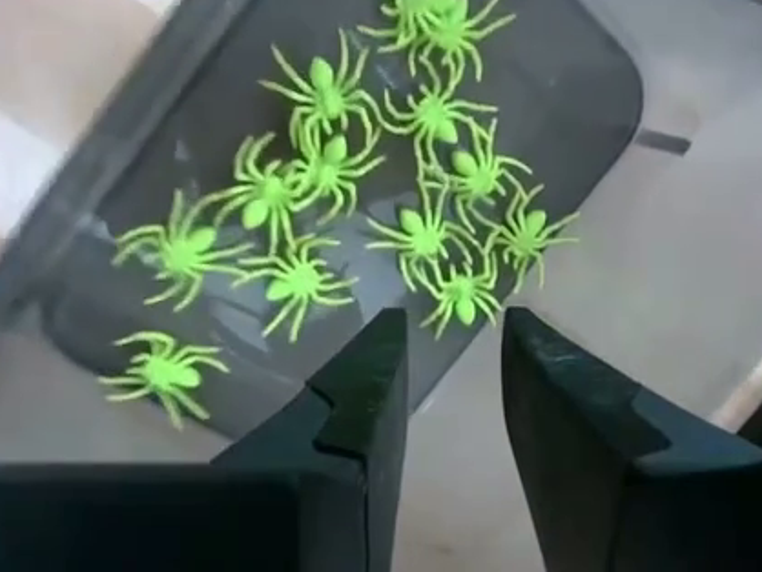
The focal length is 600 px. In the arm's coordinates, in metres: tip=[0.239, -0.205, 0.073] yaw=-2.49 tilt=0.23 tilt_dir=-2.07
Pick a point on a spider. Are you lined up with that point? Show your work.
Spider: pixel (161, 374)
Where the gripper would land: (393, 240)
Error right in the image ≈ -0.070 m
Error up in the image ≈ -0.036 m
Image right, in the arm's axes = (cos(yaw), sin(yaw)) = (cos(-2.49), sin(-2.49)) = (-0.795, -0.606)
Image up, in the arm's axes = (-sin(yaw), cos(yaw)) = (0.606, -0.795)
Move = error right × image right + error up × image up = -0.070 × (-0.795, -0.606) + (-0.036) × (0.606, -0.795) = (0.034, 0.071) m
Target = tip + move = (0.239, -0.205) + (0.034, 0.071) = (0.273, -0.134) m
Distance to move = √(0.034² + 0.071²) = 0.079 m
Lined up (within 0.02 m)? 0.079 ≥ 0.02, so no
